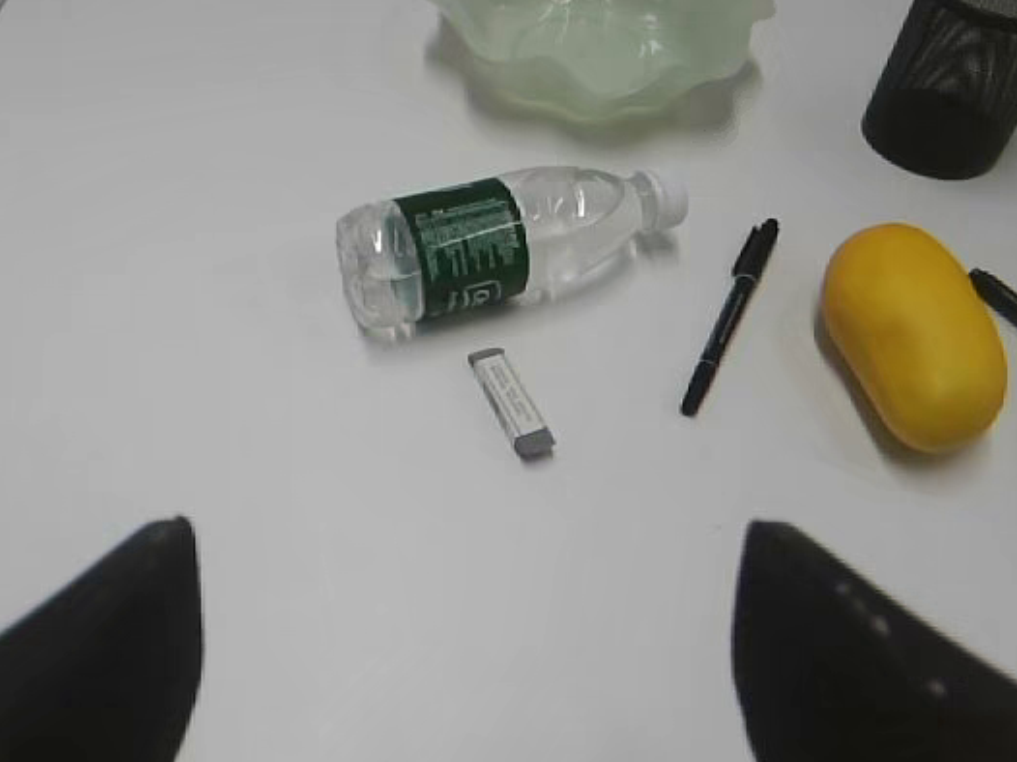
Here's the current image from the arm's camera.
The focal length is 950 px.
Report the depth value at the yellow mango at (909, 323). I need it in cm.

40.8 cm.

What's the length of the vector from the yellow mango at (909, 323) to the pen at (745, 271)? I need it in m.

0.091 m.

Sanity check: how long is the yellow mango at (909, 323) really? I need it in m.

0.109 m.

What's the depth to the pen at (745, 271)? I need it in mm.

481 mm.

